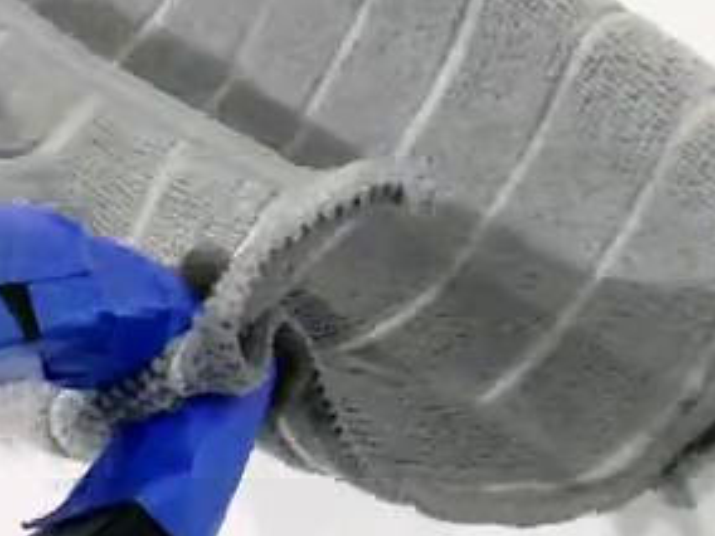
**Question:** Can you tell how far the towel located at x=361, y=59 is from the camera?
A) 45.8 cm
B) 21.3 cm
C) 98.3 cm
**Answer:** B

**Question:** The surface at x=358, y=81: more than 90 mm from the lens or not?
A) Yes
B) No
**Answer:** A

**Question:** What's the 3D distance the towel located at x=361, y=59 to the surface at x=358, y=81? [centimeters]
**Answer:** 0.4 cm

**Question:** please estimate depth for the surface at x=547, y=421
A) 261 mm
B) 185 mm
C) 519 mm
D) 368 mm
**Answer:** B

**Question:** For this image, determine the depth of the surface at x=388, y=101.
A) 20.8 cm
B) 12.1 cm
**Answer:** A

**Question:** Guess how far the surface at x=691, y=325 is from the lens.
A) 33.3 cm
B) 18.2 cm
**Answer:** B

